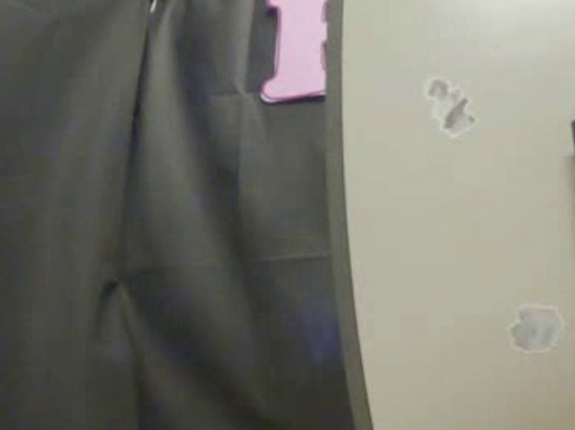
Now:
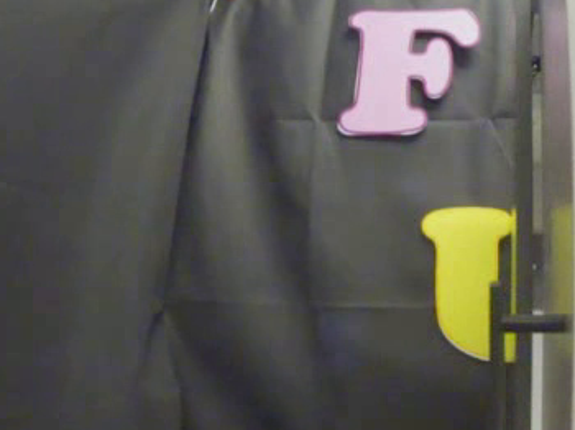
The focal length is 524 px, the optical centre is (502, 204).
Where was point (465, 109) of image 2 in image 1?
hidden
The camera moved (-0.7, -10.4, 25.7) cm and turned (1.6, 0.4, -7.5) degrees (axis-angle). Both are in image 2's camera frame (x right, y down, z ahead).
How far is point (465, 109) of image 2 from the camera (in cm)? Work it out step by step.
In image 1: hidden, so can't triangulate
Depth by eye ~ 48.1 cm
